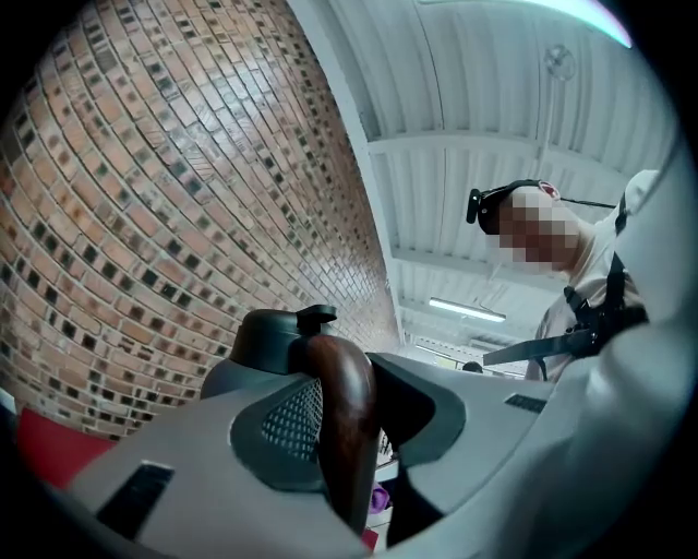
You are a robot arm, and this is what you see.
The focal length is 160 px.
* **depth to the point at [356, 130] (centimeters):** 101.7
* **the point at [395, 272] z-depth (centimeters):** 272.7
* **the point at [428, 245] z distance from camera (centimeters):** 209.2
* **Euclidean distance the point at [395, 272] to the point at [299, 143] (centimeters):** 241.0
